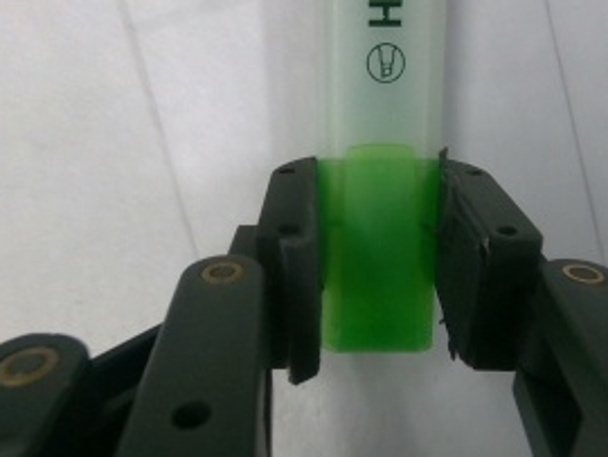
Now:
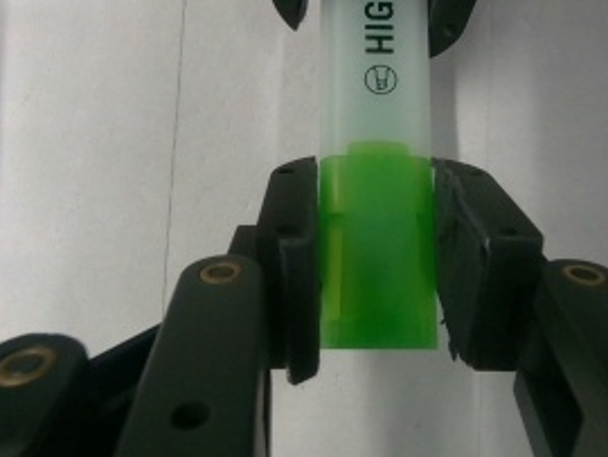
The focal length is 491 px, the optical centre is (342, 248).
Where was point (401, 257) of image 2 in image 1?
moved
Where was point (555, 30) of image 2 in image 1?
out of view
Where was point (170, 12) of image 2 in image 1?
out of view
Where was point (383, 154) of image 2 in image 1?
moved
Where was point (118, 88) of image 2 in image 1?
out of view
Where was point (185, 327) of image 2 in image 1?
on the gripper
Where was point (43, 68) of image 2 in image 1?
out of view
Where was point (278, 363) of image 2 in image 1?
on the gripper
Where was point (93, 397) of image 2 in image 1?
on the gripper
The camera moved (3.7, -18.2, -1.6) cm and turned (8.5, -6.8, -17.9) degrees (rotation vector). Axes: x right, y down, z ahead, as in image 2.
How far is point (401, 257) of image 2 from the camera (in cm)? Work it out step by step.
Match in image 1: it moved, so can't triangulate
Depth ≈ 9.0 cm
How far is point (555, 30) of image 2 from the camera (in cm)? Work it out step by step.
Match in image 1: out of view, so can't triangulate
Depth ≈ 13.2 cm
